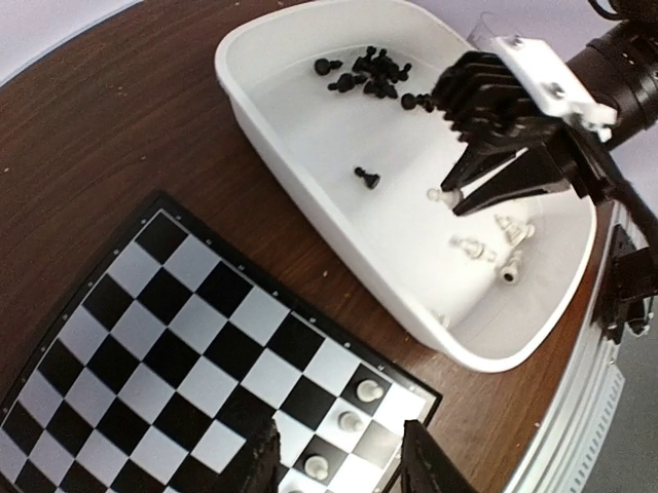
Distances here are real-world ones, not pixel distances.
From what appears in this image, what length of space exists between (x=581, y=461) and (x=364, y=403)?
0.303 metres

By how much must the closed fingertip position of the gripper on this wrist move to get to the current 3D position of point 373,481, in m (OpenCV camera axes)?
(0.026, 0.115, 0.129)

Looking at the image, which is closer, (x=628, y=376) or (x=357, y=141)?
(x=357, y=141)

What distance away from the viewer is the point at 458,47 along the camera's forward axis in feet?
1.093

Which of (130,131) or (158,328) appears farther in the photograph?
(130,131)

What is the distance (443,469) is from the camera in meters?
0.065

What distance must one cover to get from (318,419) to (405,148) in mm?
269

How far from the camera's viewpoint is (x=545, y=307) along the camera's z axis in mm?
252

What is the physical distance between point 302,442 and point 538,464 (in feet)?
0.845

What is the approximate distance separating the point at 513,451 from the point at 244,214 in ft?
1.111

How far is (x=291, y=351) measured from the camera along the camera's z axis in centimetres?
23.9

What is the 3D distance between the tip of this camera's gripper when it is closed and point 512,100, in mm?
117

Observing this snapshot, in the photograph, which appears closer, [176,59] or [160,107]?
[160,107]

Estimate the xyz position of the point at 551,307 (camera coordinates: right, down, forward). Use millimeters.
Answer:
(175, 42, 246)

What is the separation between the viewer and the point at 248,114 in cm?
21.5

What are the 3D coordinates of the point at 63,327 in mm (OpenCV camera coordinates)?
(-199, 51, 194)

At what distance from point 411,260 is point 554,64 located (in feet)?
0.702

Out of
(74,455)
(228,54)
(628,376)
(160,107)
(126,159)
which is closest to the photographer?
(74,455)

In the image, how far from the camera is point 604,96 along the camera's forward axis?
124mm

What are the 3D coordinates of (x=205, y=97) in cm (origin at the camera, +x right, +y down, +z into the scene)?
(-13.2, -15.8, 30.2)

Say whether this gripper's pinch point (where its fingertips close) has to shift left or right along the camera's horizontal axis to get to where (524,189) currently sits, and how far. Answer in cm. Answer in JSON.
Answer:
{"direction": "right", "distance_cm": 10.0}

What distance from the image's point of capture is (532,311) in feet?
0.853

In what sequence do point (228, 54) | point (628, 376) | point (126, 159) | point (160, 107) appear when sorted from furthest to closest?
point (628, 376), point (160, 107), point (126, 159), point (228, 54)

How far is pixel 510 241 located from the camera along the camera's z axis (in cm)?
34.6

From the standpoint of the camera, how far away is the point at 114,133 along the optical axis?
265 mm

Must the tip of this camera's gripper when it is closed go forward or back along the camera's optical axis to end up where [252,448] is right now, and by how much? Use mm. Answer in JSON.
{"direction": "back", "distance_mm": 19}

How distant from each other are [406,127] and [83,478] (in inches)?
17.08
